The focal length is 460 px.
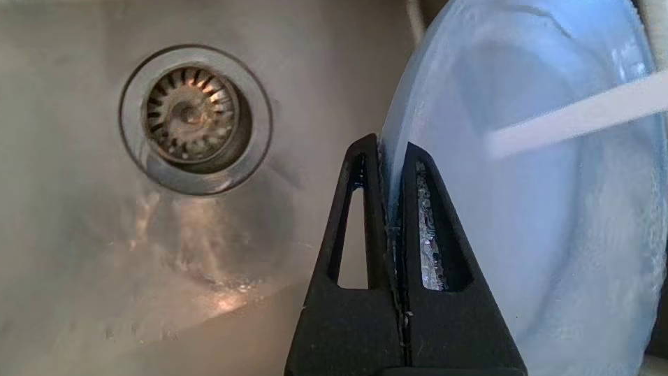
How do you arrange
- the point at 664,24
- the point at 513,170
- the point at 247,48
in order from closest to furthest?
the point at 513,170
the point at 664,24
the point at 247,48

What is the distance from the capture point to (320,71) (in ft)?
1.31

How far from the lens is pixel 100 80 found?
0.32 m

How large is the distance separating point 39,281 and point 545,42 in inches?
13.03

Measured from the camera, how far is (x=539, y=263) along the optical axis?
0.21 m

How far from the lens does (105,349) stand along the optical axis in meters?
0.32

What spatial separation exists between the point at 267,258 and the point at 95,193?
137mm

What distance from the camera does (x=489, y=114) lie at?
186 mm

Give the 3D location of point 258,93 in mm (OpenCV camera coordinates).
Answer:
(-62, -78, 372)

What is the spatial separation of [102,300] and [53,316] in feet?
0.10

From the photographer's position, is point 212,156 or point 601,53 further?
point 212,156

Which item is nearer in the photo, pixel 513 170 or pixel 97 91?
pixel 513 170

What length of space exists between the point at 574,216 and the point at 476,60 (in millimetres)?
95

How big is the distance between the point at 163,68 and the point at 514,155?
0.854 ft

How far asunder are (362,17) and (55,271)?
32.2 cm

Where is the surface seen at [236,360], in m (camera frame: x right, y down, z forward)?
(-0.076, 0.134, 0.358)

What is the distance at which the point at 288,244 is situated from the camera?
0.39 m

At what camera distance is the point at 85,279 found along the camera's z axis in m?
0.32

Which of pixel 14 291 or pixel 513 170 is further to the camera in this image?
pixel 14 291

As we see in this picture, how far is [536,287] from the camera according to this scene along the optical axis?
0.21 meters

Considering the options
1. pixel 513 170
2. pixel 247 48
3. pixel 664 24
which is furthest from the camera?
pixel 247 48

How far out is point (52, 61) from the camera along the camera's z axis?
0.30 meters

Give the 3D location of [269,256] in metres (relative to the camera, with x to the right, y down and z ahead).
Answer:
(-0.053, 0.056, 0.378)
